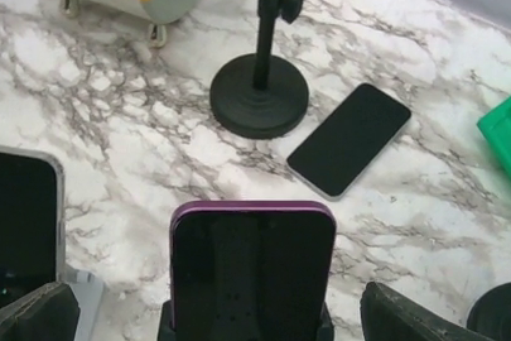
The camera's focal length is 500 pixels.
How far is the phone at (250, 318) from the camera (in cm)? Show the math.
Physical size ≈ 8.1 cm
Edge pixels: (161, 317), (330, 319)
Size in pixels = sqrt((330 - 161)^2 + (319 - 317)^2) = 169 px
Depth = focal length * physical size / size in pixels = 500 * 8.1 / 169 = 24.0 cm
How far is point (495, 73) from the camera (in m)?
0.578
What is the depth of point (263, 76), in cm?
52.7
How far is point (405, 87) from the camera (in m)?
0.570
